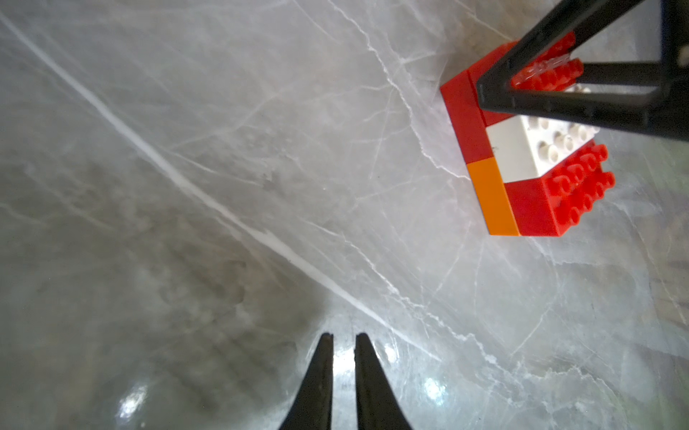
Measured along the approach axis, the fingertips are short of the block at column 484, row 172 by 0.08 m.
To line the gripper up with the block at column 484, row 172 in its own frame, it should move 0.09 m to the right and 0.04 m up.
